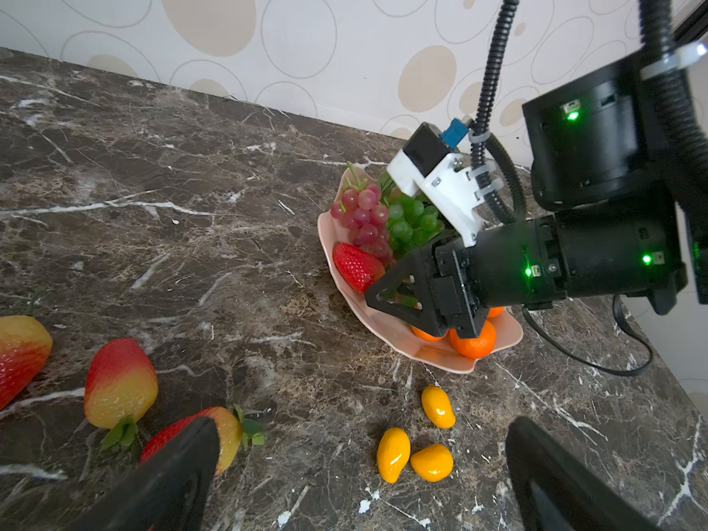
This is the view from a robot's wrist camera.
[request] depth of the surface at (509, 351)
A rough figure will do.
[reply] 39 cm
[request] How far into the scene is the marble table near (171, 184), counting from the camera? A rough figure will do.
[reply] 33 cm
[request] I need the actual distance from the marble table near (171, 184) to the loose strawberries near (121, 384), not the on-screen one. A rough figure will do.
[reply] 21 cm
